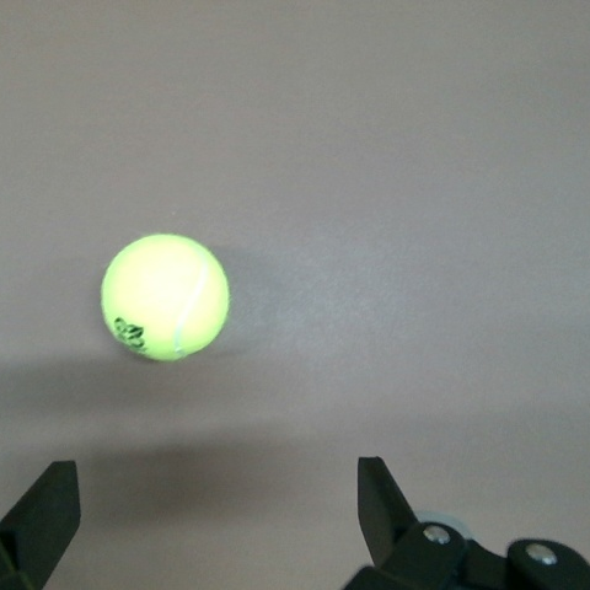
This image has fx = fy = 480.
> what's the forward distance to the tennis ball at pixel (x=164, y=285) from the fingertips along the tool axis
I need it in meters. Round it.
0.08 meters.
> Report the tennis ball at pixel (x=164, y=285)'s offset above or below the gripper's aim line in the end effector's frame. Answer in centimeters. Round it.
6 centimeters up.
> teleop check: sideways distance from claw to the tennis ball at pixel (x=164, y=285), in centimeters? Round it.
3 centimeters left.
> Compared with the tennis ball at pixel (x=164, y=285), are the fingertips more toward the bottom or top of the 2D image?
Bottom.
